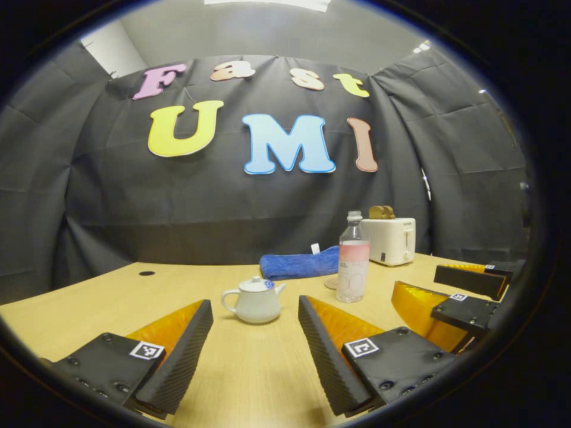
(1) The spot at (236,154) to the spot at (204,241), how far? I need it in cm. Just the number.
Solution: 40.2
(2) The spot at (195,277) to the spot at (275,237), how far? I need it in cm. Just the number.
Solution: 33.6
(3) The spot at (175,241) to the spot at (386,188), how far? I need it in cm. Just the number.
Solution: 98.5
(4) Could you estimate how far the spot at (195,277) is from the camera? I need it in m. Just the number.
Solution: 0.494
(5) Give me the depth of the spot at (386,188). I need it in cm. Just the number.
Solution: 84.3
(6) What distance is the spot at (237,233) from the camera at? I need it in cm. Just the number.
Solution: 68.2
